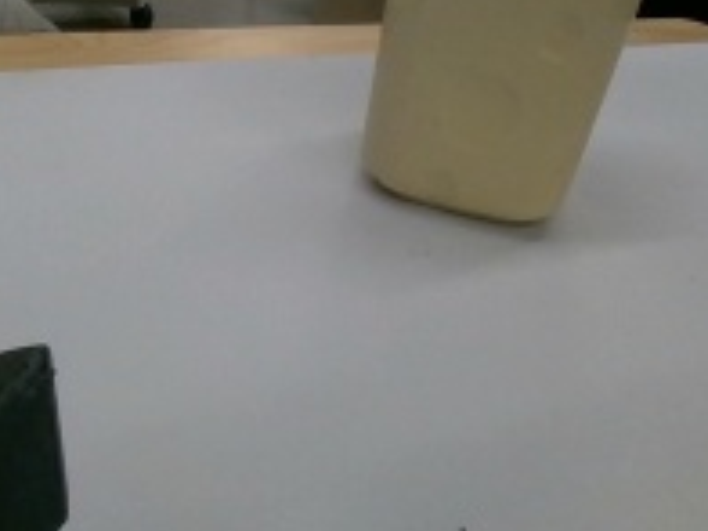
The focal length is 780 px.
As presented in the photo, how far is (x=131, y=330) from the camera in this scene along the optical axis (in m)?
0.231

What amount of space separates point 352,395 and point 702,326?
0.137 meters

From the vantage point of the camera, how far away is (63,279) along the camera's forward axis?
245 mm

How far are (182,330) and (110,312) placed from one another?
2.3 centimetres

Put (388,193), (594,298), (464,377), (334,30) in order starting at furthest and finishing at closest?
(334,30) > (388,193) > (594,298) > (464,377)

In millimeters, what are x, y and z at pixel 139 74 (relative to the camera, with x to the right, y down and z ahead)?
(-102, -90, 374)

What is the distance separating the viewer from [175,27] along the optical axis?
2.077m

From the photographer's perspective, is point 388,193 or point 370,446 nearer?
point 370,446

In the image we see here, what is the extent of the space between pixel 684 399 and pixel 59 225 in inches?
8.41

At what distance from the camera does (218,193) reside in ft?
0.987

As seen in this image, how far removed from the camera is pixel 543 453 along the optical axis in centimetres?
21.8

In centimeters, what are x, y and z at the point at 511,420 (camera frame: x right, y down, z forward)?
(4.6, 4.5, 22.6)

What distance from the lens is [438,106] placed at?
0.283 metres

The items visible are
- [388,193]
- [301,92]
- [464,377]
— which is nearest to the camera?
[464,377]

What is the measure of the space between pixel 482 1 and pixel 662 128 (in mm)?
200

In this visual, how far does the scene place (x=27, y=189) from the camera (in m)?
0.282

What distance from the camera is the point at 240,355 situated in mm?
230

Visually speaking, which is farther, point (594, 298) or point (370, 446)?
point (594, 298)

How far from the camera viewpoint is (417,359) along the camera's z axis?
0.792ft

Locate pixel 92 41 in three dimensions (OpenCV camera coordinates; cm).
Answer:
(-14.7, -12.5, 44.3)

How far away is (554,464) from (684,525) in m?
0.036

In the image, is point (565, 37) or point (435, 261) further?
point (435, 261)

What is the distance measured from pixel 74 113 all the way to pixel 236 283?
132mm
